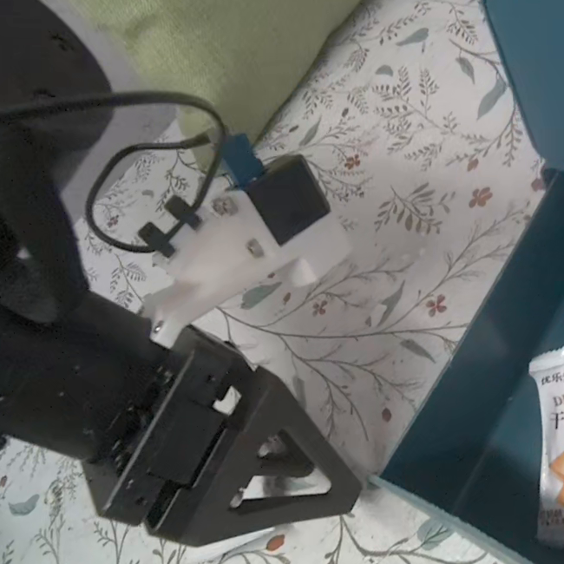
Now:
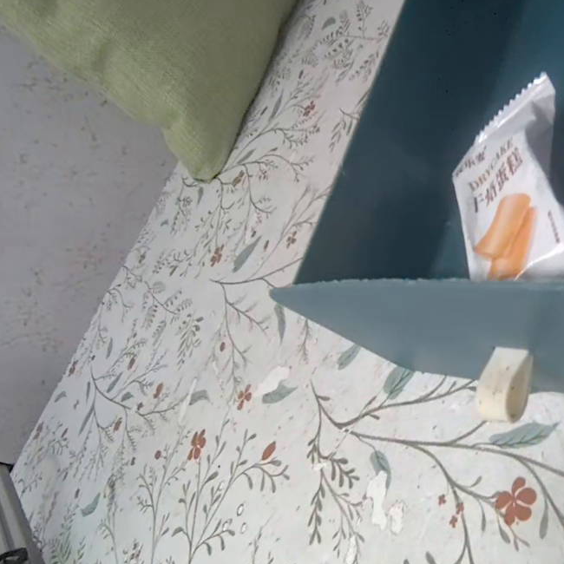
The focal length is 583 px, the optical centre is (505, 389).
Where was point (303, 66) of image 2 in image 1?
[348, 104]
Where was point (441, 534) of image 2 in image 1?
out of view
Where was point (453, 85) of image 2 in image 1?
[546, 284]
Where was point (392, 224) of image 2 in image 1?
[471, 405]
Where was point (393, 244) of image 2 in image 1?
[467, 422]
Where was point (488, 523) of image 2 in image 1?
out of view
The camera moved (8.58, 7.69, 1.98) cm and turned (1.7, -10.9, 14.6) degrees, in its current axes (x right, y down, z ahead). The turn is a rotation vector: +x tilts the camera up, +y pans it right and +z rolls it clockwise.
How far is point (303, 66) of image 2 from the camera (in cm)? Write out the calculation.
In image 1: (348, 104)
Lens distortion: small, but non-square pixels can throw off triangulation
Depth ≈ 49.4 cm
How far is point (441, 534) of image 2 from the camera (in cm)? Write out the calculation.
In image 1: out of view, so can't triangulate
Depth ≈ 21.3 cm
